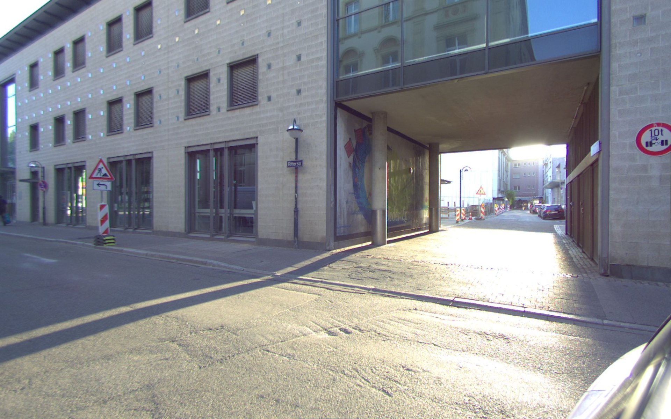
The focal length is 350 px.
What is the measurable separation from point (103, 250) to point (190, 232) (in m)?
3.02

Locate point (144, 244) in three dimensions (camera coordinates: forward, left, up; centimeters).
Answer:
(1147, 617, -126)

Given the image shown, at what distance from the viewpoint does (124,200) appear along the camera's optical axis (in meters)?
15.8

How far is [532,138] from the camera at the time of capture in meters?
16.4

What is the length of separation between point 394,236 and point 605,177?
26.0 feet

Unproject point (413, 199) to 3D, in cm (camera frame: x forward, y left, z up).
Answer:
(1601, -383, 28)

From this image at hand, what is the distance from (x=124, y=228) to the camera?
51.6ft

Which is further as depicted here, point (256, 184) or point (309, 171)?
point (256, 184)

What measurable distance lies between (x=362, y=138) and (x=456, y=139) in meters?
7.09

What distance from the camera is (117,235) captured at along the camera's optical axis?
1437 centimetres

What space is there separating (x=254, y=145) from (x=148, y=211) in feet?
22.2

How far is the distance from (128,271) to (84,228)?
43.1ft

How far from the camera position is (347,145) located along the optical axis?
419 inches

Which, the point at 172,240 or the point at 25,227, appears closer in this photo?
the point at 172,240

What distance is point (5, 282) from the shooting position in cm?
623

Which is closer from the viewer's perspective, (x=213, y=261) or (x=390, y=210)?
(x=213, y=261)

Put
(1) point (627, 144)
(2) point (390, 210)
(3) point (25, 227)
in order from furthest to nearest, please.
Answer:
(3) point (25, 227)
(2) point (390, 210)
(1) point (627, 144)

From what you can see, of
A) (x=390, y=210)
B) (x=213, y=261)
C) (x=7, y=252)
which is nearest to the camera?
(x=213, y=261)

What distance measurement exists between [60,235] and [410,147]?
1566 centimetres

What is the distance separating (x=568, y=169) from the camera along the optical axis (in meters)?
16.7

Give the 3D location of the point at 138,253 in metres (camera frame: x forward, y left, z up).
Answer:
(10.43, 5.79, -1.38)

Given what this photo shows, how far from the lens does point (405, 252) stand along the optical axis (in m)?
9.29

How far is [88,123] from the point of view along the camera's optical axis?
17510mm
